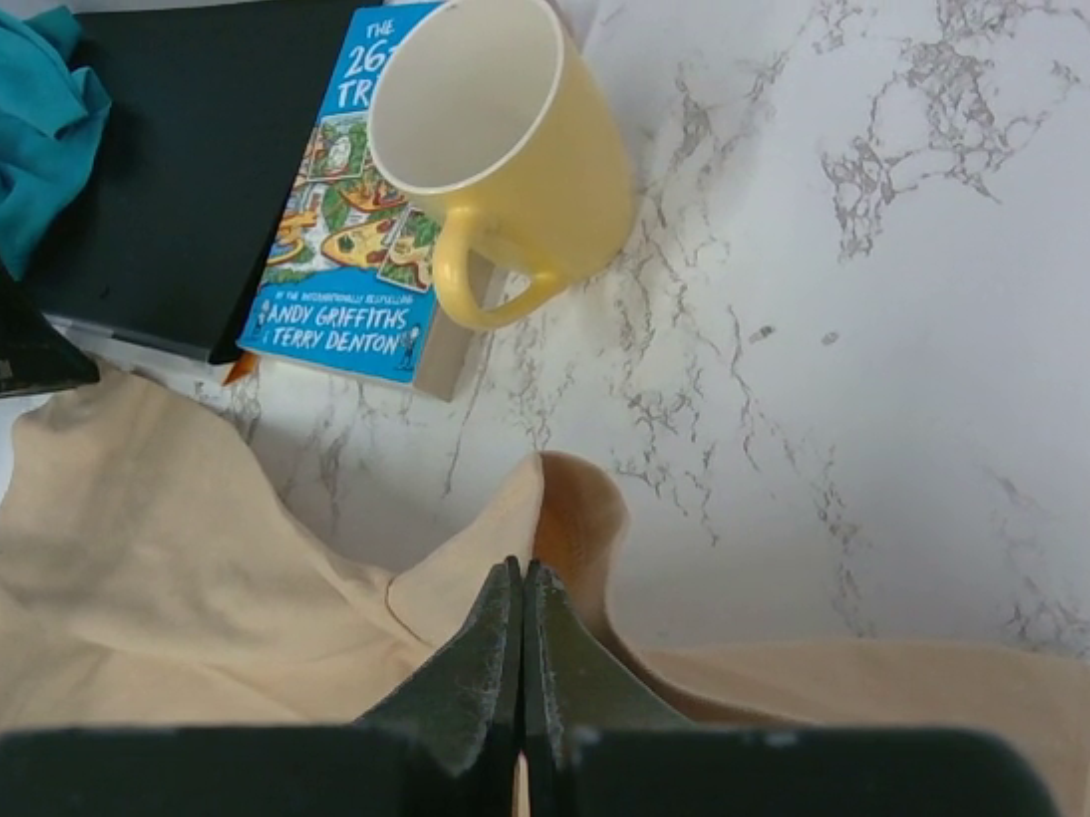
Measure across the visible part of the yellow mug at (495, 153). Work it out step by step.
Real span ≈ 7.9 cm
Opposite edges: (407, 195), (604, 103)
Apparent span = sqrt((604 - 407)^2 + (195 - 103)^2) = 217 px
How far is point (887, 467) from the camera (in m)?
0.282
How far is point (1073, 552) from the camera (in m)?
0.252
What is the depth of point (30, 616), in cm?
46.2
